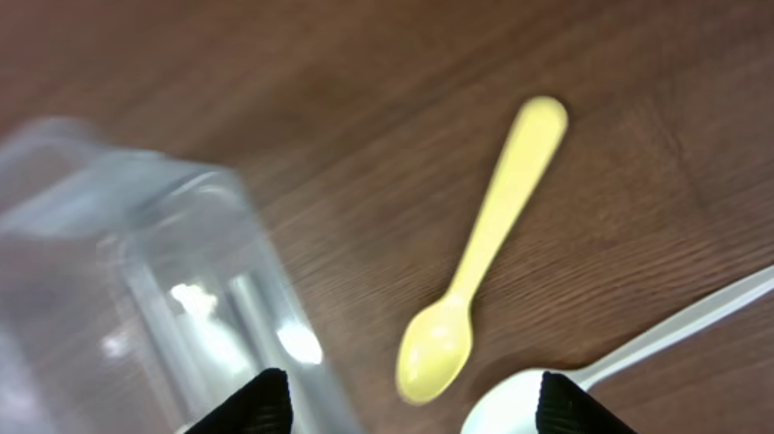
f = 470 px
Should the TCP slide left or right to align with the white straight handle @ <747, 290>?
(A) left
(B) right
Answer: B
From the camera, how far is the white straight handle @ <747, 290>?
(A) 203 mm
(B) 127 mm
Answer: A
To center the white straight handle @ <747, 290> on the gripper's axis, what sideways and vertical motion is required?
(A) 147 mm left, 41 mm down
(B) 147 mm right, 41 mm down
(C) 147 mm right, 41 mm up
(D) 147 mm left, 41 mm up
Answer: B
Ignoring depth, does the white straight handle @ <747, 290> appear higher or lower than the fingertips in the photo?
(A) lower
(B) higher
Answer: B
